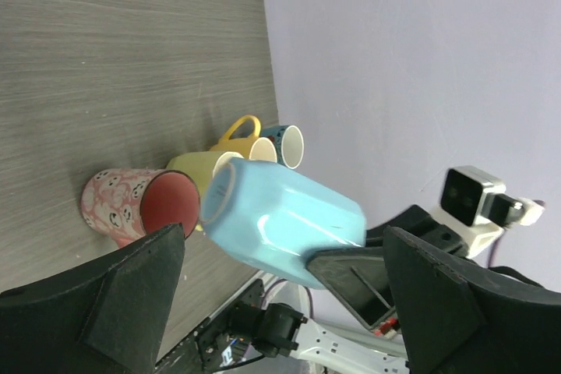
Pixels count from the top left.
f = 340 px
If air were blown at the pink mug seen at column 138, row 200 from the outside inward toward the photo's middle, which way would the pink mug seen at column 138, row 200 be pushed, right or left? Answer: right
Scanning the photo from top to bottom, do you reach the pink mug seen at column 138, row 200 before the yellow handle seen at column 248, row 117? Answer: no
Rotate the picture so its left edge becomes the top. Is the pink mug seen at column 138, row 200 now below or above the yellow handle seen at column 248, row 117? Answer: above
Suppose you skip the pink mug seen at column 138, row 200 except when it is nearer the camera than the yellow handle seen at column 248, row 117. Do you skip the pink mug seen at column 138, row 200? Answer: no
